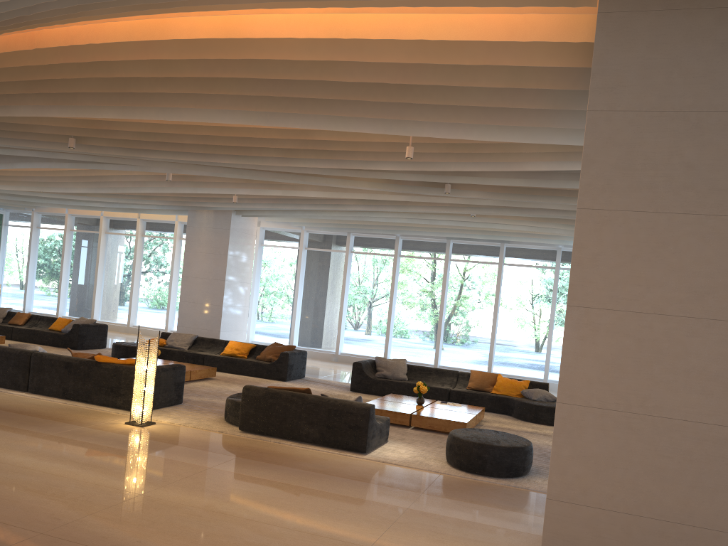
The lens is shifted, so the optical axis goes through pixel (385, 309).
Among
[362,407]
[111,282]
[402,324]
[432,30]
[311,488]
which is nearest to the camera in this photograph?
[432,30]

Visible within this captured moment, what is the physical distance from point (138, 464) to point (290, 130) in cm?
452

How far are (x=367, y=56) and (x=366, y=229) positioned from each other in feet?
36.3

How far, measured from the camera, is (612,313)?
156 inches

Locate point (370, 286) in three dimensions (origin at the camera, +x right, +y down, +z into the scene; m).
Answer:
(-0.43, -0.63, 17.05)

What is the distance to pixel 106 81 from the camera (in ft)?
21.7

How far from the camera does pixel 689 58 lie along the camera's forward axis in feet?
12.6

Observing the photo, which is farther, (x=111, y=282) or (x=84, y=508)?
(x=111, y=282)

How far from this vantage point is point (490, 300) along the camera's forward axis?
631 inches

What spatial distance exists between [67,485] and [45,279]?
1758cm

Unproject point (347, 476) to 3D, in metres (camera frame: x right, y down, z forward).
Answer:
(-0.39, 1.67, 6.30)

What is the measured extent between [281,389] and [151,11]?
168 inches

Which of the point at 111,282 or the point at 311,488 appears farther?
the point at 111,282

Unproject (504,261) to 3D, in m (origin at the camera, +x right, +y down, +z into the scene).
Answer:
(3.00, -1.22, 15.94)

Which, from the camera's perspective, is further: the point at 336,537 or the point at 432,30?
the point at 432,30

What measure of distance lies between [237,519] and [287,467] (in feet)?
5.14

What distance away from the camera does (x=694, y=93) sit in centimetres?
383

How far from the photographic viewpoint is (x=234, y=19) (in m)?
5.46

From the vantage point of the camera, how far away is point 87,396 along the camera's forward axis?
8.39m

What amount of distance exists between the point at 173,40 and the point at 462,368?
38.4ft

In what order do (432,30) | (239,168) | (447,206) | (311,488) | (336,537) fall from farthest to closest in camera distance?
(447,206) > (239,168) > (311,488) > (432,30) > (336,537)

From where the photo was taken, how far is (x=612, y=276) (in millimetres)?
3962

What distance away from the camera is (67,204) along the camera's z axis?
17.1 meters
